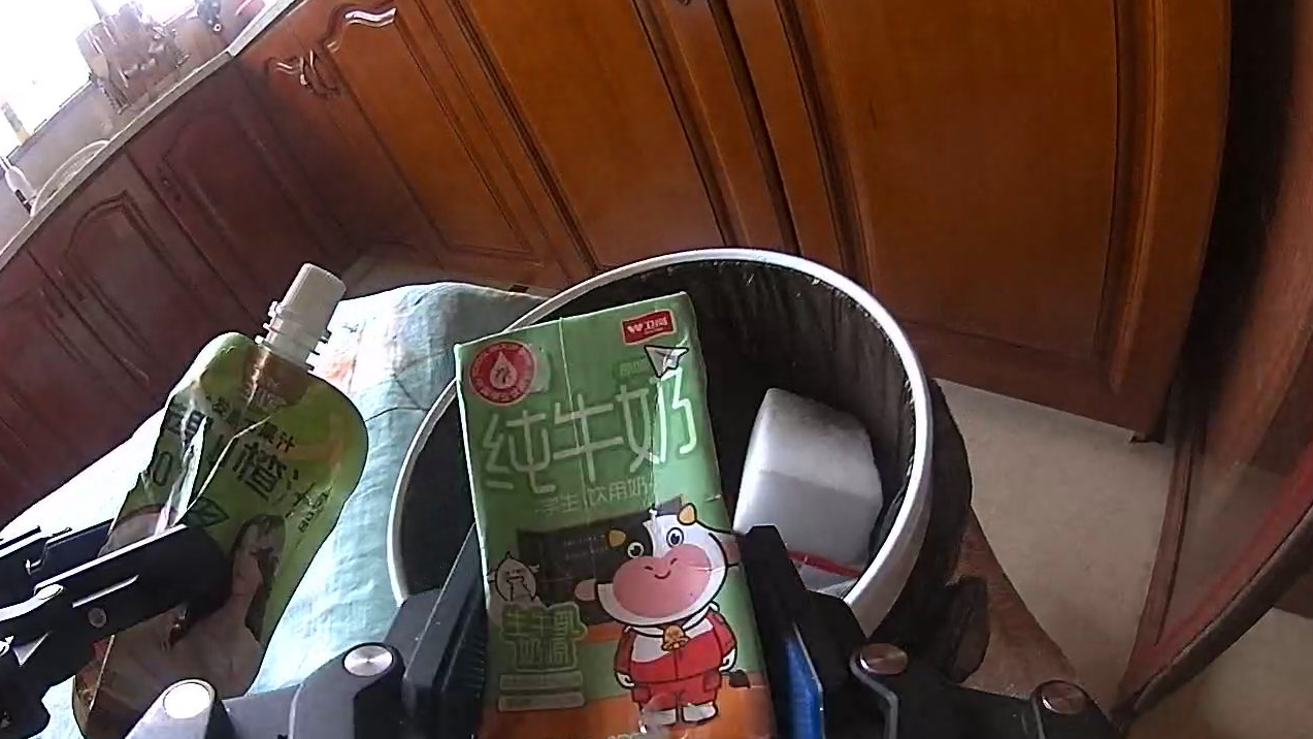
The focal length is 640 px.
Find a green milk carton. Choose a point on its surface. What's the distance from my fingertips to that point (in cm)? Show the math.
Where the fingertips would meet: at (623, 551), depth ~ 12.9 cm
Green milk carton: at (625, 648), depth ~ 9.0 cm
Forward = object depth - fingertip depth = 9.0 - 12.9 = -3.9 cm
Right of the fingertips ~ 0.0 cm
Down from the fingertips ~ 0.5 cm
Total distance = sqrt(forward**2 + right**2 + down**2) = sqrt((-3.9)**2 + 0.0**2 + 0.5**2) = 3.9 cm
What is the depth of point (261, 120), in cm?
126.1
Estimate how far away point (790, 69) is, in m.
0.504
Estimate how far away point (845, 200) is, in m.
0.585
